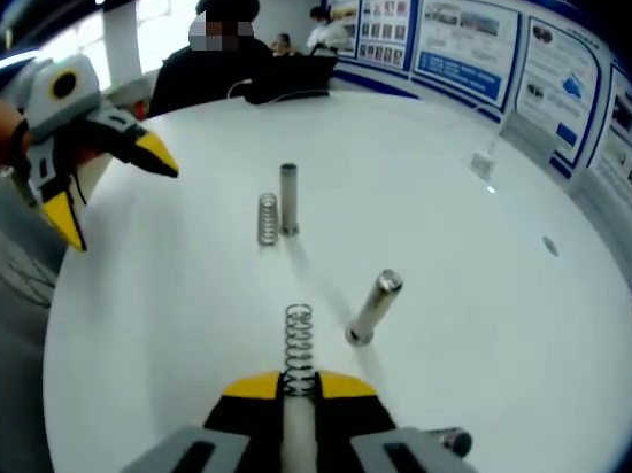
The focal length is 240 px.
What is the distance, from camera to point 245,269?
0.165 metres

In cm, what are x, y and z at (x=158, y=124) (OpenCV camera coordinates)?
(-35.6, -27.1, 42.7)

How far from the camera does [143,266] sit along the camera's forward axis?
0.512 ft

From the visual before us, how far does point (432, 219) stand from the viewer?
22.5 centimetres

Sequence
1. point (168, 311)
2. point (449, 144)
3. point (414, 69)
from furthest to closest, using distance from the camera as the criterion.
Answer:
point (414, 69) > point (449, 144) > point (168, 311)

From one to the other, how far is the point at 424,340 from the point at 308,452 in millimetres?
99

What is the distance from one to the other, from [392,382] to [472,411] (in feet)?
0.212

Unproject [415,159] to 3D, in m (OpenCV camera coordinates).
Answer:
(0.149, -0.118, 0.328)

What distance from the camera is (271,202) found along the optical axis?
8.15 inches

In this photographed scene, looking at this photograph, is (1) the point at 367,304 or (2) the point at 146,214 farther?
(2) the point at 146,214

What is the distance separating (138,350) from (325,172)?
9.66 inches

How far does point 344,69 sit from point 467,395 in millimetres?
4297

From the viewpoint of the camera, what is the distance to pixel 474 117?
1.687 m

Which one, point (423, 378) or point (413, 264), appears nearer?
point (423, 378)

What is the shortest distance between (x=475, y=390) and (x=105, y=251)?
0.321 m

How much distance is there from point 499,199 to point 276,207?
1.073 ft

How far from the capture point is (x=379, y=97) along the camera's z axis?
0.672 m

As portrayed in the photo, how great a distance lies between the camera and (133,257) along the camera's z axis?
16.2cm

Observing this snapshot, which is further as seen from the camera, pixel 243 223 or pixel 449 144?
pixel 449 144

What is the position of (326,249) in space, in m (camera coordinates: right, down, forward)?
(0.008, 0.010, 0.184)

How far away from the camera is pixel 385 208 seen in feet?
0.749

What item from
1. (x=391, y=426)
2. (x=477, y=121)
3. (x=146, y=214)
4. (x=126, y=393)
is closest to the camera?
(x=391, y=426)

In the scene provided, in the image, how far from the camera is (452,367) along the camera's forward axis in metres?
0.121
